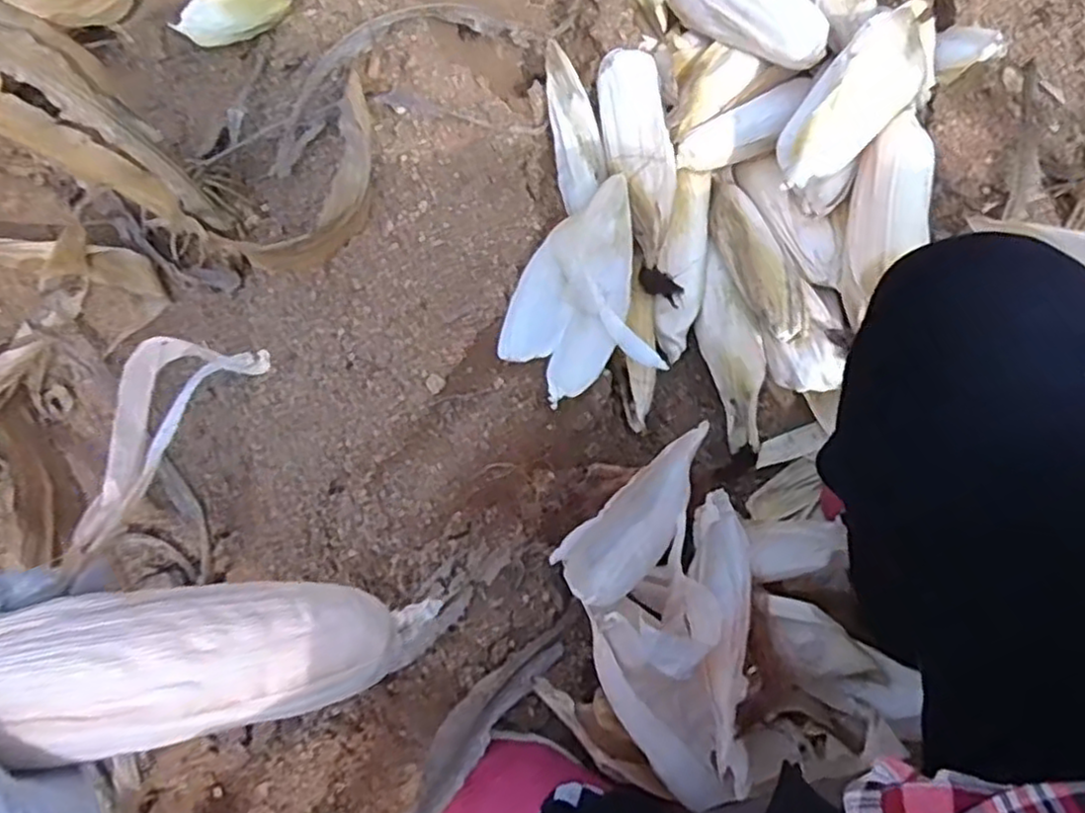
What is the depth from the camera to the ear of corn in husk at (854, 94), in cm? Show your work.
Edge pixels: (930, 16), (786, 187)
Real span across the line of sight ≈ 22.9 cm
Apparent span = sqrt((930 - 786)^2 + (187 - 16)^2) = 224 px
Focal length ≈ 710 px
Distance = focal length * real span / apparent span = 710 * 22.9 / 224 = 72.6 cm
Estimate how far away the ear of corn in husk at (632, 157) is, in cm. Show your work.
Edge pixels: (613, 51), (656, 265)
Real span across the line of sight ≈ 22.6 cm
Apparent span = sqrt((656 - 613)^2 + (265 - 51)^2) = 218 px
Distance = focal length * real span / apparent span = 710 * 22.6 / 218 = 73.6 cm
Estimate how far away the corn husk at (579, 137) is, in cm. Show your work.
Edge pixels: (552, 39), (576, 211)
Real span across the line of sight ≈ 18.7 cm
Apparent span = sqrt((576 - 552)^2 + (211 - 39)^2) = 174 px
Distance = focal length * real span / apparent span = 710 * 18.7 / 174 = 76.3 cm
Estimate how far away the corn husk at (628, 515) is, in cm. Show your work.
Edge pixels: (553, 564), (707, 423)
Real span across the line of sight ≈ 17.9 cm
Apparent span = sqrt((707 - 553)^2 + (564 - 423)^2) = 209 px
Distance = focal length * real span / apparent span = 710 * 17.9 / 209 = 60.8 cm
